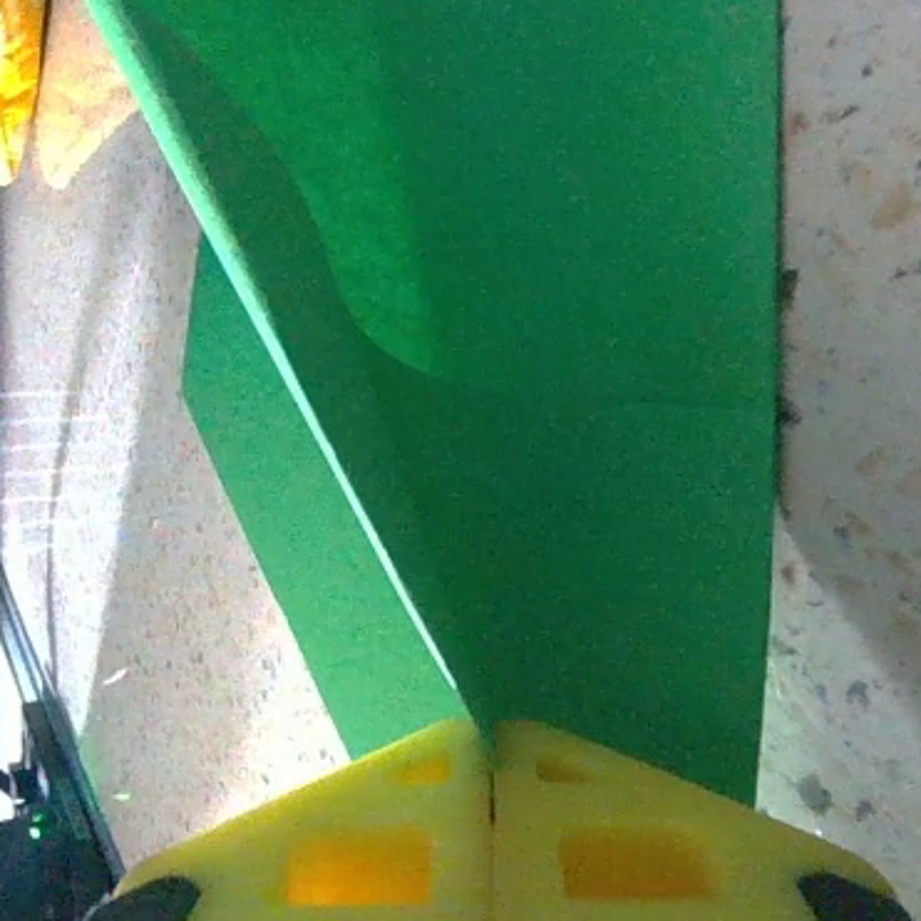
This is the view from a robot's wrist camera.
The gap between the jaw tips and the green sheet seen at (x=453, y=60) is about 7 cm.
